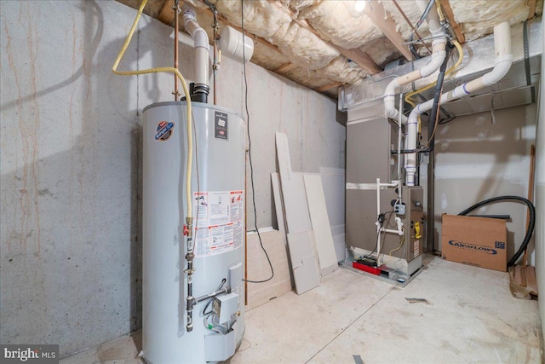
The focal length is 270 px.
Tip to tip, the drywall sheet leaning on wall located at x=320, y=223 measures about 0.8 m.
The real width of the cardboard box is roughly 0.6 m.
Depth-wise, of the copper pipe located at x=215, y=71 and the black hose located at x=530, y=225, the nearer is the copper pipe.
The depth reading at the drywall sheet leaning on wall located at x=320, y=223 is 2.2 m.
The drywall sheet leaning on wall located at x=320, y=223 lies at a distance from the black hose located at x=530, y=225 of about 1.7 m.
